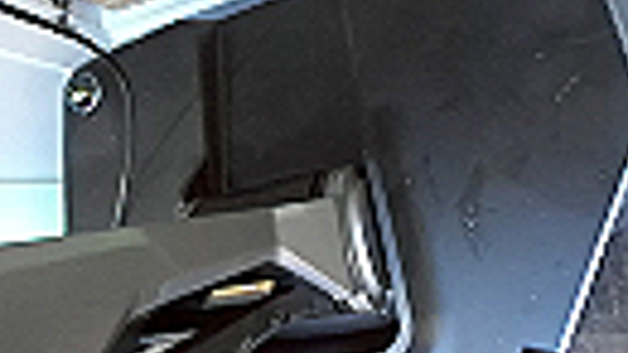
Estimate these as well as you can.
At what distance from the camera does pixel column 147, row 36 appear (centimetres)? about 55.1 centimetres
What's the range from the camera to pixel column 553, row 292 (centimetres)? about 35.0 centimetres
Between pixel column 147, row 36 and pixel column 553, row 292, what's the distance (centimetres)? about 54.2 centimetres
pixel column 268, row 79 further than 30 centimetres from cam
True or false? true
